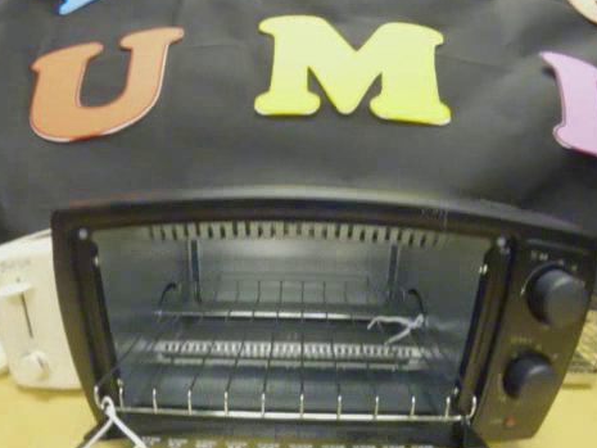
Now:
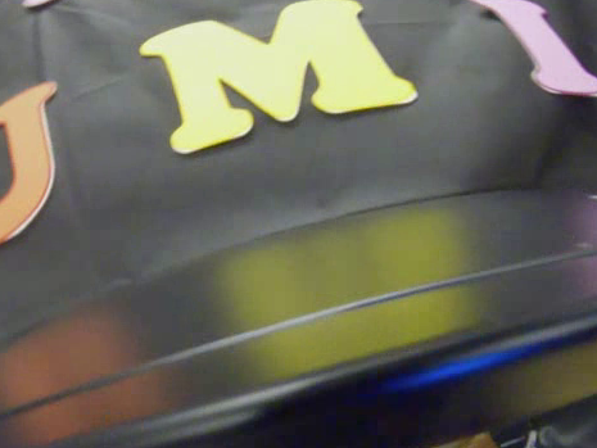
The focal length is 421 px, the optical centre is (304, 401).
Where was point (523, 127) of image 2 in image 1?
[522, 165]
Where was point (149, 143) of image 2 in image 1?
[238, 98]
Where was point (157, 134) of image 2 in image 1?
[246, 93]
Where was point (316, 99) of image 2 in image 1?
[373, 103]
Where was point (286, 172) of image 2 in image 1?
[329, 149]
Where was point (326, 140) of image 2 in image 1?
[367, 135]
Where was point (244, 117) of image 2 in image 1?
[314, 101]
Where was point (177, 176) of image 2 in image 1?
[249, 128]
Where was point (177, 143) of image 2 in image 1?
[258, 105]
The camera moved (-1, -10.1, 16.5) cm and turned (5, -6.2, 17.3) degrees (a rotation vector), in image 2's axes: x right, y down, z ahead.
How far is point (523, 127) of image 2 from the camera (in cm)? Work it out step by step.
In image 1: (522, 165)
Lens distortion: too large to triangulate
Estimated depth ≈ 41.8 cm
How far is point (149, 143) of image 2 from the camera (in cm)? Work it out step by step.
In image 1: (238, 98)
Lens distortion: too large to triangulate
Estimated depth ≈ 43.6 cm
